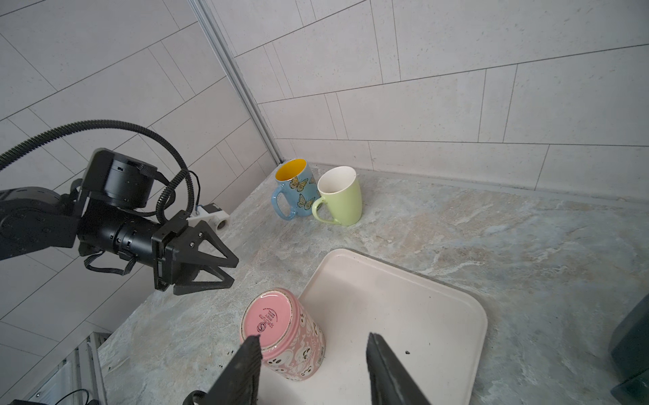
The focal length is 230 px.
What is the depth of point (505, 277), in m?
0.331
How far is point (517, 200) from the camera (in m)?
0.402
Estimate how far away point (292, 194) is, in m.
0.541
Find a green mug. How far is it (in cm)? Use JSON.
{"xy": [345, 200], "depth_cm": 45.5}
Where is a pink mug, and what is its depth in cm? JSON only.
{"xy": [275, 318], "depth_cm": 29.4}
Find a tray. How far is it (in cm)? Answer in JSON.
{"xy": [361, 296], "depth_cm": 39.1}
